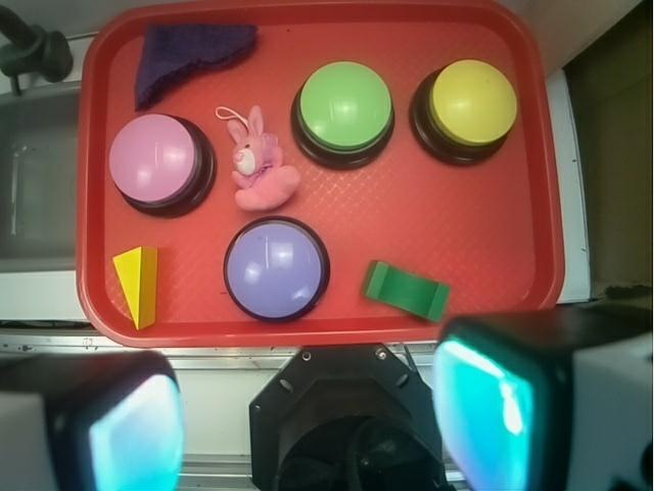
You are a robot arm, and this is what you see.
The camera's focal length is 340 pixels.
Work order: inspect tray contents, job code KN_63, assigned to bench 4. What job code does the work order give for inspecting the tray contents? The job code is KN_63.
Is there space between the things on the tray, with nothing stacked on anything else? Yes, they are all spread out separately.
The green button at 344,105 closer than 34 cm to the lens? Yes
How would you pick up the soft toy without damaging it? Gently, by its plush body
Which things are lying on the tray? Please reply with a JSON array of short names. ["dark purple cloth", "pink button", "green button", "yellow button", "purple button", "pink bunny", "yellow wedge block", "green curved block"]
